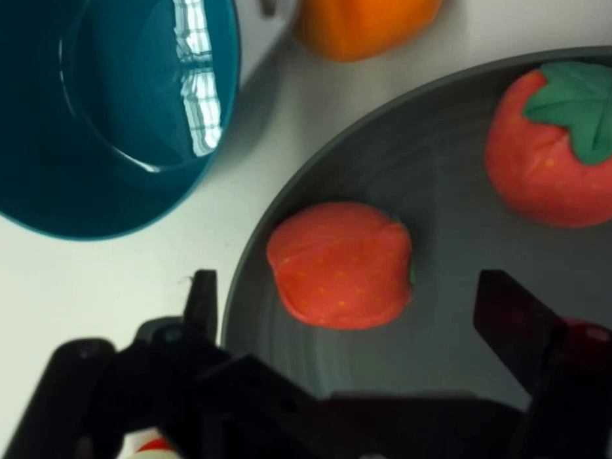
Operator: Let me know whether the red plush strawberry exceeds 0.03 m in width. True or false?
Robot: true
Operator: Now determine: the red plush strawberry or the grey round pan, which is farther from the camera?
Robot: the grey round pan
